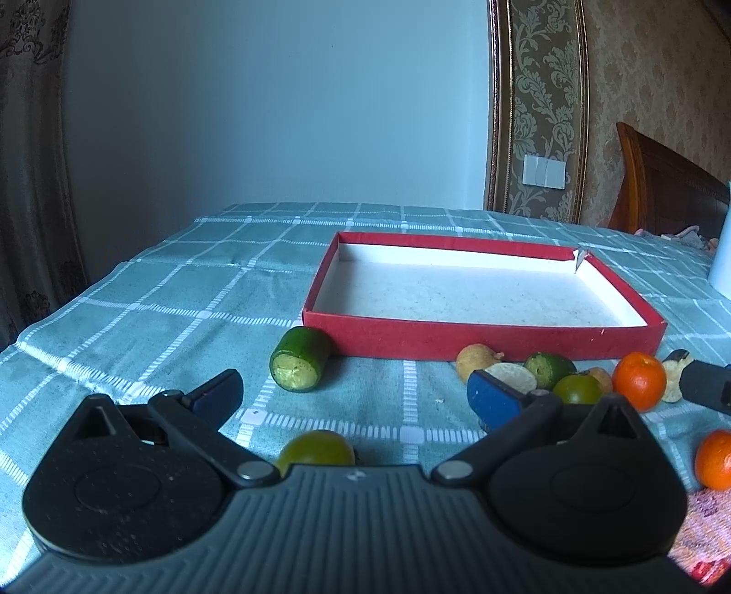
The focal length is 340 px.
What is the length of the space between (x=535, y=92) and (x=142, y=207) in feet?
3.792

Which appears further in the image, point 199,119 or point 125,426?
point 199,119

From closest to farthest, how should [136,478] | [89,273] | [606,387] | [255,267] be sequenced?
1. [136,478]
2. [606,387]
3. [255,267]
4. [89,273]

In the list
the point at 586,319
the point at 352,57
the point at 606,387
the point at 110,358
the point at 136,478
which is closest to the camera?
the point at 136,478

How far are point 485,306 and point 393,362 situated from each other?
4.79 inches

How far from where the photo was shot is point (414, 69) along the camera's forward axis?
75.8 centimetres

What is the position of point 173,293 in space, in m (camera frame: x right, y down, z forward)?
(-0.187, 0.003, 0.315)

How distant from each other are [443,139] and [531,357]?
80.9cm

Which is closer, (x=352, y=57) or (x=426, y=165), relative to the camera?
(x=352, y=57)

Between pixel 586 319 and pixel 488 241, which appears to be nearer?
pixel 586 319

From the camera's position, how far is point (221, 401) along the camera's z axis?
0.348 feet

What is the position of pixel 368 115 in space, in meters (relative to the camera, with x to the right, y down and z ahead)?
(0.035, -0.451, 0.801)

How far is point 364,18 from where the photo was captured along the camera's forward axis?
26.83 inches

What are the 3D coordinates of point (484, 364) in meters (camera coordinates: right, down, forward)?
(0.078, 0.045, 0.193)

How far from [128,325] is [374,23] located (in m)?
0.888

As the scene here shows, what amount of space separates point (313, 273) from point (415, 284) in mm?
111

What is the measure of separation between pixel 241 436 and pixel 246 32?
918 mm

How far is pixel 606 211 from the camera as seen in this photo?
1010mm

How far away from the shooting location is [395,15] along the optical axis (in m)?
0.685

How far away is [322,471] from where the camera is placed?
2.40 inches

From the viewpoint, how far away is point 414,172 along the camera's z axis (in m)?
0.880

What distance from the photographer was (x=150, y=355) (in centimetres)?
22.1

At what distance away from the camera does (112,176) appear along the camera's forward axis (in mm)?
734
